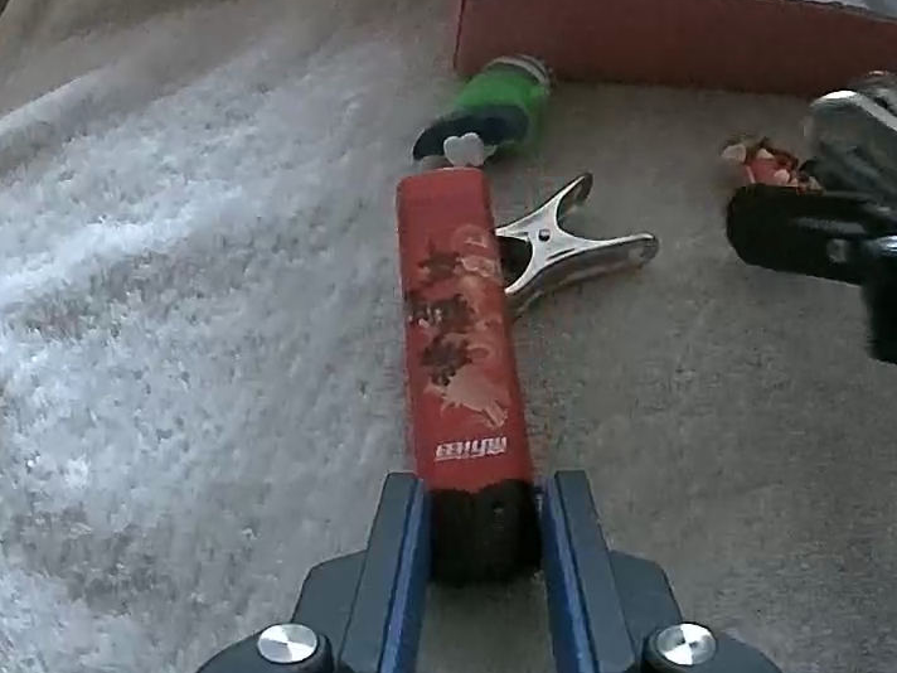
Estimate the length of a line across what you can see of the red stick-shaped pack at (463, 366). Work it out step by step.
Actual size ≈ 2.0 cm
Endpoints: (406, 375), (516, 359)
Apparent size = √((516 − 406)² + (375 − 359)²) = 111 px
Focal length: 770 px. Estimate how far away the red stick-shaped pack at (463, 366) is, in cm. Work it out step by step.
Distance from the camera = focal length × actual size / apparent size = 770 × 2.0 / 111 = 13.9 cm
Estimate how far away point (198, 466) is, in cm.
13.8
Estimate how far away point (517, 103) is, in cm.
18.9
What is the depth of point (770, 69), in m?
0.219
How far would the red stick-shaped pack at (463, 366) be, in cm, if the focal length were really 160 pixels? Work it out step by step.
Distance from the camera = focal length × actual size / apparent size = 160 × 2.0 / 111 = 2.9 cm
